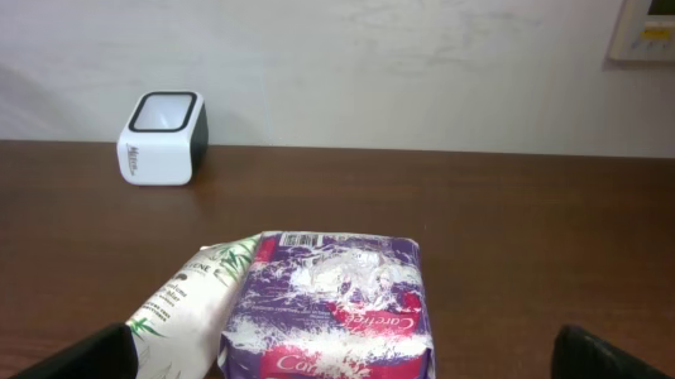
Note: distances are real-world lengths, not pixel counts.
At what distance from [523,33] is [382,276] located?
1.412 ft

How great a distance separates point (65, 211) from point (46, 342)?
20.7cm

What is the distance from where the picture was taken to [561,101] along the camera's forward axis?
0.583 meters

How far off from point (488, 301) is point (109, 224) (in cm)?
39.4

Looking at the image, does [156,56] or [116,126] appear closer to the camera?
[156,56]

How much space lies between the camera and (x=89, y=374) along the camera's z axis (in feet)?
0.259

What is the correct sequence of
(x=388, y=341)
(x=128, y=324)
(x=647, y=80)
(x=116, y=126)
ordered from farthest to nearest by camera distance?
(x=116, y=126), (x=647, y=80), (x=128, y=324), (x=388, y=341)

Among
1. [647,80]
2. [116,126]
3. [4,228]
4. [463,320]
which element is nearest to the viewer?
[463,320]

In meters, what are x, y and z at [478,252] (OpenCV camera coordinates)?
(0.141, 0.063, 0.409)

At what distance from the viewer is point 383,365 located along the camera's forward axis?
0.235 m

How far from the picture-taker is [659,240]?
429mm

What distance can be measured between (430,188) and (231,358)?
34.7 cm

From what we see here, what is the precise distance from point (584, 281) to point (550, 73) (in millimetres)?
318

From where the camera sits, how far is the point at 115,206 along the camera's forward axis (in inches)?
18.79

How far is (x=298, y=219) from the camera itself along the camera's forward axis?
1.499ft

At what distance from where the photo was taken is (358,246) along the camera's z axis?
0.305 m

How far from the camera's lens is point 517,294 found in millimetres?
354

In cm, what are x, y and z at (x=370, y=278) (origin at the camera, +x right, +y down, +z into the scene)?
(2.3, 6.0, 27.6)

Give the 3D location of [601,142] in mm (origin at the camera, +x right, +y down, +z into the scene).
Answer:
(395, -71, 610)

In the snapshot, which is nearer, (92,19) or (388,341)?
(388,341)

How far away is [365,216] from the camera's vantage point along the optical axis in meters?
0.464

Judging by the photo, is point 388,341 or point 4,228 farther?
point 4,228

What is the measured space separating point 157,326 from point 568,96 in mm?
587
